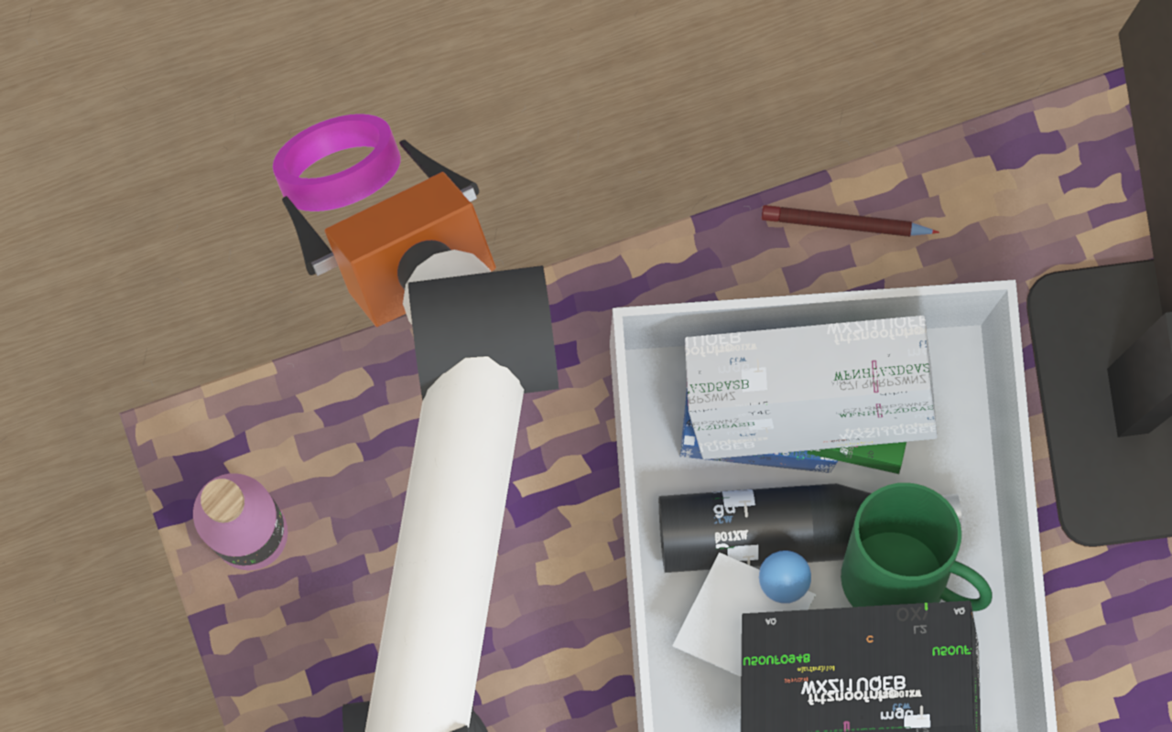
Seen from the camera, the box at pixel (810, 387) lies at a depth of 8.5 ft.
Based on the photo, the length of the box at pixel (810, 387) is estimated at 0.6 ft.
